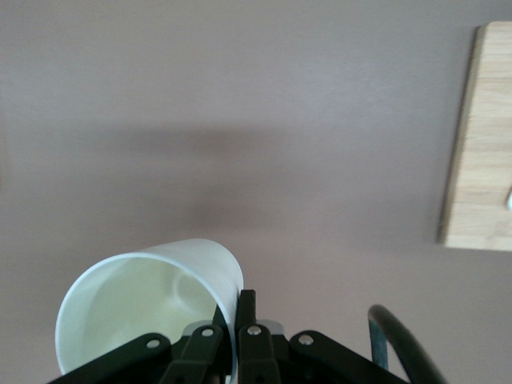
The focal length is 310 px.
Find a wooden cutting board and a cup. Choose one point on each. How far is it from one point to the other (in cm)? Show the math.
Wooden cutting board: pixel (477, 218), depth ≈ 34.6 cm
Cup: pixel (168, 287), depth ≈ 20.4 cm
Gap across the image ≈ 30.8 cm
Depth gap = 34.6 - 20.4 = 14.2 cm
Total distance = √(gap across the image² + depth gap²) = √(30.8² + 14.2²) = 33.9 cm
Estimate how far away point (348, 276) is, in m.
0.39
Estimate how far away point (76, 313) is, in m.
0.14
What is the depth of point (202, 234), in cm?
38.7
